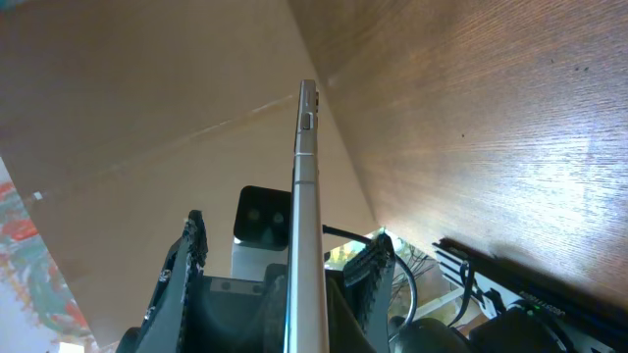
**Distance from camera: which is greater, the spot at pixel (37, 315) or the spot at pixel (473, 230)? Reply in plain English.**
The spot at pixel (37, 315) lies farther out.

**What is the direct line distance between the spot at pixel (464, 202) and the spot at pixel (25, 308)? Reply in plain English.**
Somewhere around 1465 mm.

**quick check: the spot at pixel (562, 259) or the spot at pixel (81, 134) closer to cam? Reply in plain English.**
I'd say the spot at pixel (562, 259).

**The spot at pixel (473, 230) is how far from the spot at pixel (81, 134)? Reply in plain English.**
Approximately 849 mm.

**Quick one: depth of the spot at pixel (464, 202)? Reply in plain English.**
Looks like 396 mm.

**Let me know the depth of the spot at pixel (377, 154). Reply in plain English.**
That's 627 mm.

**Please report the distance between the lens and the spot at pixel (25, 308). Reply in plain English.**
About 1115 mm from the camera.

**Give an estimate of the distance between the spot at pixel (37, 315) and the spot at pixel (377, 154). Reply in plain English.**
About 1321 mm.

